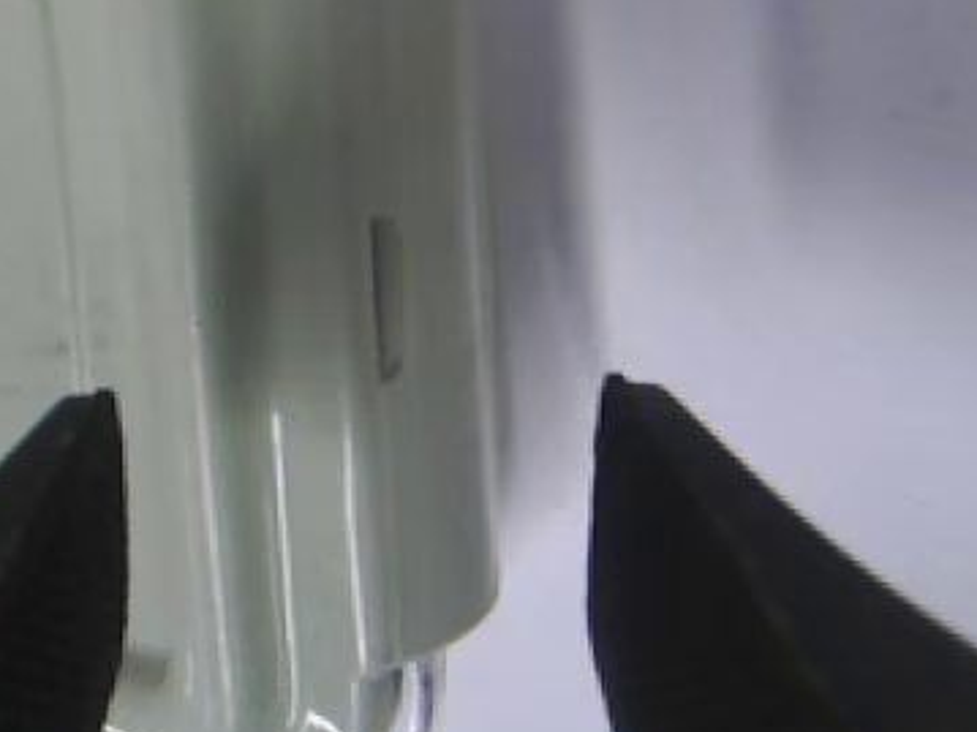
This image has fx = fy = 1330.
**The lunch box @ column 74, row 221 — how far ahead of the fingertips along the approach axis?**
That'd be 4.4 cm.

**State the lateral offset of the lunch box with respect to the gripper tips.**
Best guess: 3.2 cm left.

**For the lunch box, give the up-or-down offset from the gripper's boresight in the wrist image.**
A correction of 0.5 cm up.

